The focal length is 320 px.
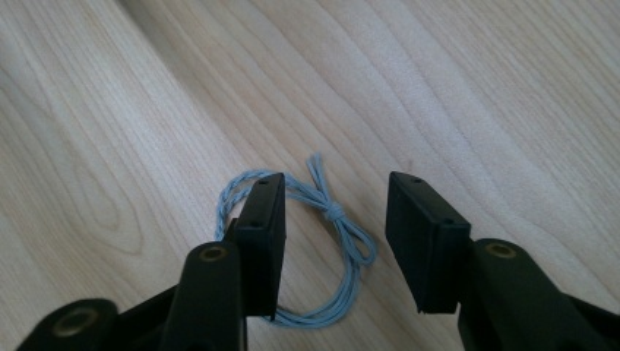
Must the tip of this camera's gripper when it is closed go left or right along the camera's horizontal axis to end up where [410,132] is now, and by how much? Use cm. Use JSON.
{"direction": "right", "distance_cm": 2.9}

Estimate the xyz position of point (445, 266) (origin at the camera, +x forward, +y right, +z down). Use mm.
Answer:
(71, 30, 21)

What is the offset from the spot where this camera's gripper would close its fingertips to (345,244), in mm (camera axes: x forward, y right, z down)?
(3, 4, 19)

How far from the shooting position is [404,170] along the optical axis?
0.12 metres

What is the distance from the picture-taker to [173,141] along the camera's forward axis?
12.4 cm

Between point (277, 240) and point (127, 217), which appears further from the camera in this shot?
point (127, 217)

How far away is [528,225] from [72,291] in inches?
6.88

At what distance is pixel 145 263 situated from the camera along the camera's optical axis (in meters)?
0.12

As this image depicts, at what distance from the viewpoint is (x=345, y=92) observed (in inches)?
4.81

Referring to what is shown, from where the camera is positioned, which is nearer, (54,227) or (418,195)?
(418,195)

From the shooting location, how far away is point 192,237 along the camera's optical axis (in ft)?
0.40

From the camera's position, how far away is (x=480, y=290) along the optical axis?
0.06 meters

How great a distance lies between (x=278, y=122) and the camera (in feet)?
0.40

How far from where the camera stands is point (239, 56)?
0.411 feet

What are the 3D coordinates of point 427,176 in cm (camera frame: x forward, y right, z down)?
(11.9, 4.4, 0.0)

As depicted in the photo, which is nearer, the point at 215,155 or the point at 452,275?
the point at 452,275

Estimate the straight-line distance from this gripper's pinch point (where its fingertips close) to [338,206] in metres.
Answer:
0.007

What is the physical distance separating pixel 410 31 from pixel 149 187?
0.387 ft

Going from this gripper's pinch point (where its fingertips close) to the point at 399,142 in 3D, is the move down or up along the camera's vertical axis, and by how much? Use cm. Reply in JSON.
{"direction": "up", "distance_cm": 1.9}

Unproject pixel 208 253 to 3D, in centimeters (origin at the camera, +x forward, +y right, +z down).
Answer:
(6.7, -2.1, 1.7)

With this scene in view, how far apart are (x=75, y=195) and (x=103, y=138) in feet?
0.08

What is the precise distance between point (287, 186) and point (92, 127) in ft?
0.27

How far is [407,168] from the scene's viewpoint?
0.391 feet

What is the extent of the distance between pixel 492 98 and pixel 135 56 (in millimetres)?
141

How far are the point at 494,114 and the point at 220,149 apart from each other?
10.5cm
